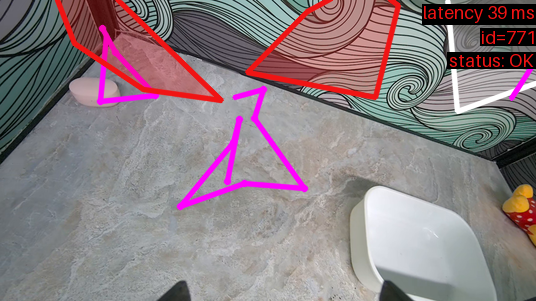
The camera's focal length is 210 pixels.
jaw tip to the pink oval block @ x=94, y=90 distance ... 415 mm
